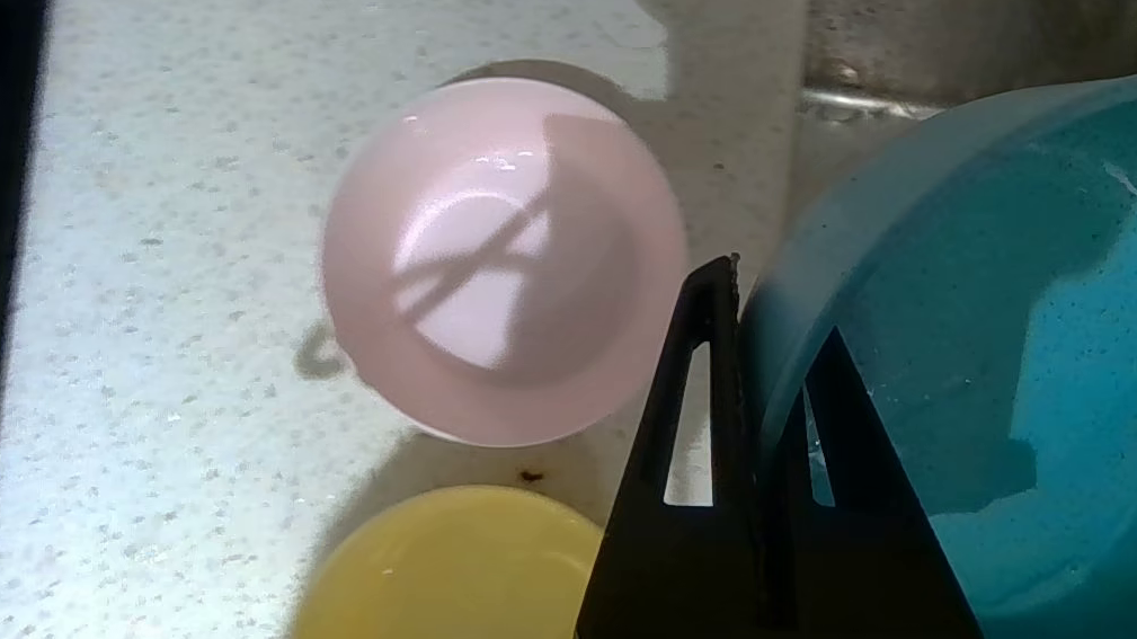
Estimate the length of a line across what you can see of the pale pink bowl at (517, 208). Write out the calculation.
Physical size: about 12.1 cm
Edges: (444, 435), (557, 86)
Apparent size = sqrt((557 - 444)^2 + (435 - 86)^2) = 367 px
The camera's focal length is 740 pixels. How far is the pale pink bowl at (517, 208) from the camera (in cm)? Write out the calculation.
Distance = focal length * physical size / apparent size = 740 * 12.1 / 367 = 24.4 cm
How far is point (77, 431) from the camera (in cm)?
25.0
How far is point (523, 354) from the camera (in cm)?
26.9
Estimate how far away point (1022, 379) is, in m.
0.152
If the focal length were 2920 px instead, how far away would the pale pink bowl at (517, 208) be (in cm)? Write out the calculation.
Distance = focal length * physical size / apparent size = 2920 * 12.1 / 367 = 96.3 cm
